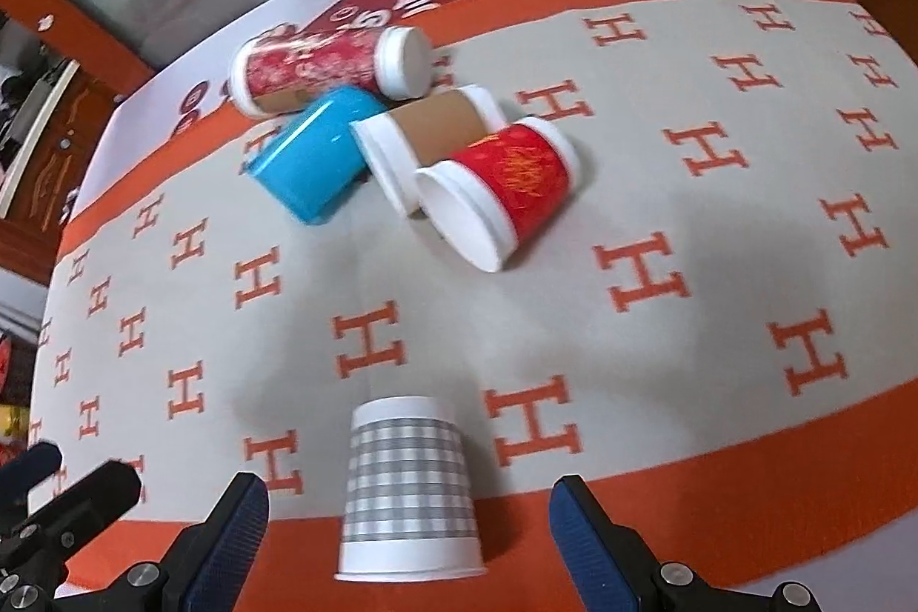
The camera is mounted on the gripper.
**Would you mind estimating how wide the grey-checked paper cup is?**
5.9 cm

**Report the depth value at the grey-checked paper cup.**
19.8 cm

